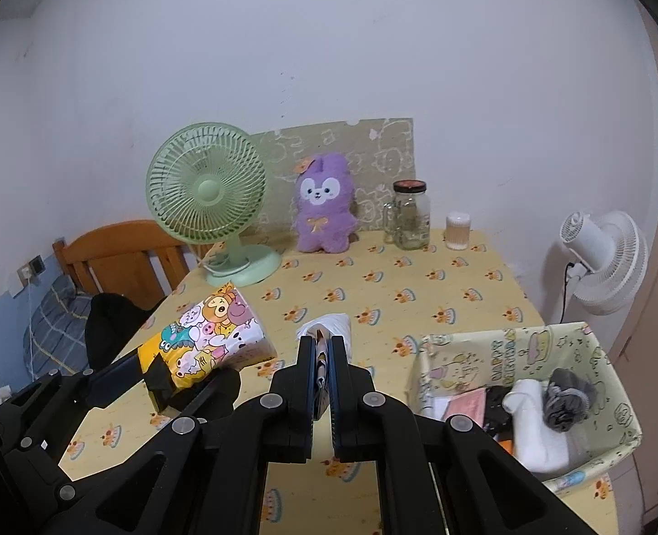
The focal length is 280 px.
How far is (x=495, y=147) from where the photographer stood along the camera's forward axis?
22.13 inches

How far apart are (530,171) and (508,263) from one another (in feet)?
0.905

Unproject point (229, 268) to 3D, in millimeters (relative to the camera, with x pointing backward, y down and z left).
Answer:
(-575, 1, 213)

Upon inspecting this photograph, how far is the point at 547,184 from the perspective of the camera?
571 mm

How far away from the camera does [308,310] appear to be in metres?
0.456

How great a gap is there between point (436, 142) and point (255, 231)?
0.528m

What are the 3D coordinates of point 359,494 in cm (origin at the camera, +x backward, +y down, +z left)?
(-19.4, 20.7, -3.0)

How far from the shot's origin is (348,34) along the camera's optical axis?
478 mm

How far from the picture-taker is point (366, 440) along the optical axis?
0.064 metres

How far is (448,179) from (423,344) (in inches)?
21.06

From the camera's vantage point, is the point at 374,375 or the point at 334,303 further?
the point at 334,303

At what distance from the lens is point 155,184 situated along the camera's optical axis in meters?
0.390

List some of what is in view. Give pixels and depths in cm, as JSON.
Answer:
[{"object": "small wrapped packet", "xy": [325, 325], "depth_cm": 14.1}]

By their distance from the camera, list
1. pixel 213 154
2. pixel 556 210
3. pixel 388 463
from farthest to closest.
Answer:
pixel 556 210
pixel 213 154
pixel 388 463

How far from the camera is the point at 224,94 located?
0.574 m

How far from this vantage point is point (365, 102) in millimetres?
565

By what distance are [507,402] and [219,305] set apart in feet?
0.798

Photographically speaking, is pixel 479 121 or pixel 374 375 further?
pixel 479 121
